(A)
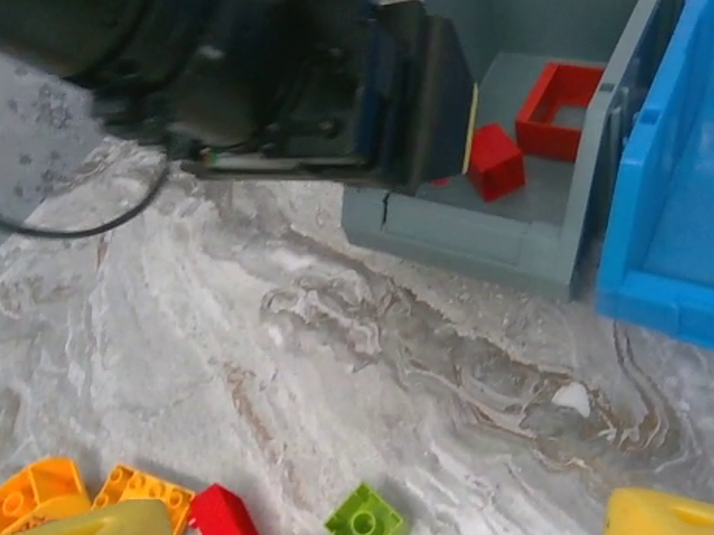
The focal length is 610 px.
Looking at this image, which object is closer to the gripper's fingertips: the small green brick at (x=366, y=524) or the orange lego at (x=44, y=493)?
The small green brick
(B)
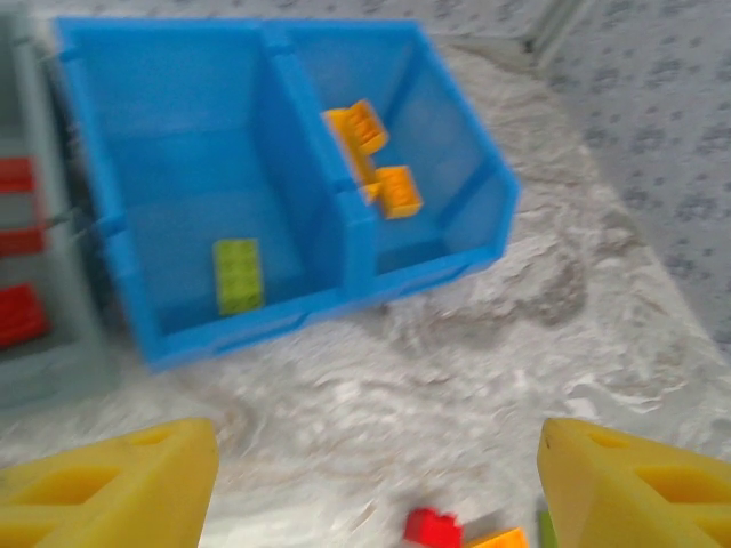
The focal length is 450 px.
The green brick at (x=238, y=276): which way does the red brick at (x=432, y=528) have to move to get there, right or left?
Left
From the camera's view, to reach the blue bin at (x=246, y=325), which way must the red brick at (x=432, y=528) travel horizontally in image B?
Left
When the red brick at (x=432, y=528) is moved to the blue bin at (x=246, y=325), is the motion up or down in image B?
Up
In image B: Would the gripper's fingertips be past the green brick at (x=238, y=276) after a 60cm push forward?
Yep
